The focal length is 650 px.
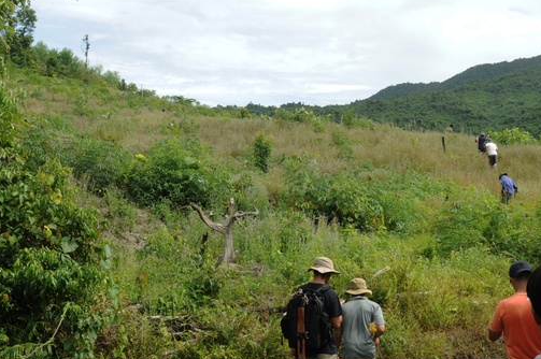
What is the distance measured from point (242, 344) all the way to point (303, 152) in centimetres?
1247

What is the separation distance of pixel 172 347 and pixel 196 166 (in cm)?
722

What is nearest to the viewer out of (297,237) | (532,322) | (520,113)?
(532,322)

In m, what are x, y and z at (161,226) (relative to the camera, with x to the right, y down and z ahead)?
(-1.98, 0.87, 12.25)

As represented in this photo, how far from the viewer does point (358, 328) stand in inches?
267

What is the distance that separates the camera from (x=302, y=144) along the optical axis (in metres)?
22.0

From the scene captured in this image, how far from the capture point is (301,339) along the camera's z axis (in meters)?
6.26

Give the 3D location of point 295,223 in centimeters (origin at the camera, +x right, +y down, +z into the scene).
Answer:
(50, 85, 1267)

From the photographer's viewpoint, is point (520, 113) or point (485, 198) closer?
point (485, 198)

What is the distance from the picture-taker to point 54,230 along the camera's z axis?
658 centimetres

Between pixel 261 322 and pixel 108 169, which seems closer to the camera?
pixel 261 322

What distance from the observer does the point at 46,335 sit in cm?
653

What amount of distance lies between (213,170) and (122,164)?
203 cm

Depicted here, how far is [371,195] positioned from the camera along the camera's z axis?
1494 centimetres

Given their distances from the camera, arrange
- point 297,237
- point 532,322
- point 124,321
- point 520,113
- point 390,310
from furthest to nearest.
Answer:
point 520,113 → point 297,237 → point 390,310 → point 124,321 → point 532,322

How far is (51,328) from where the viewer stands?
6.46m

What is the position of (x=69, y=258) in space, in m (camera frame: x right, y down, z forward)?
(-1.92, 0.77, 6.45)

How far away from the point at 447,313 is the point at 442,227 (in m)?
4.15

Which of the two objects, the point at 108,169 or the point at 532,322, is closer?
the point at 532,322

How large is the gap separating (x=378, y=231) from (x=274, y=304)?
15.9ft

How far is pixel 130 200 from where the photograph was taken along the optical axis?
1413cm

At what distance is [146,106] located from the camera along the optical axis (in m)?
27.8

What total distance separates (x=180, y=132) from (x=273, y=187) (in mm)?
6239
